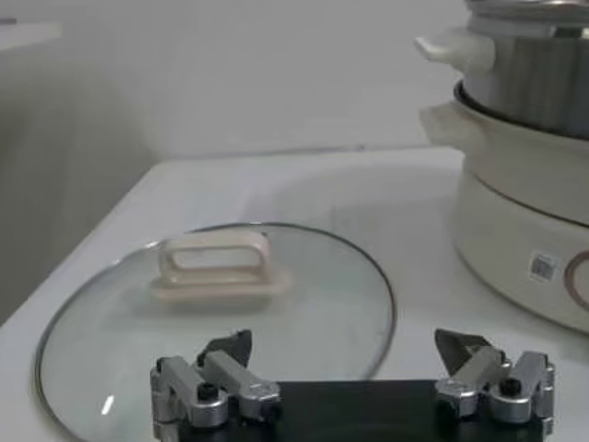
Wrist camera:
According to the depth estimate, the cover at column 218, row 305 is 39.4 centimeters from the camera.
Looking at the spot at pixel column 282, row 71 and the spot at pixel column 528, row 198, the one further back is the spot at pixel column 282, row 71.
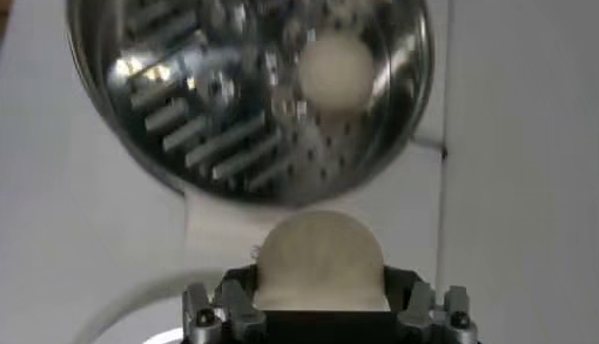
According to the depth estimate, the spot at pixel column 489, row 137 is 63.9 centimeters from the camera.
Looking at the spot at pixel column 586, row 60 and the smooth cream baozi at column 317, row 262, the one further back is the spot at pixel column 586, row 60.
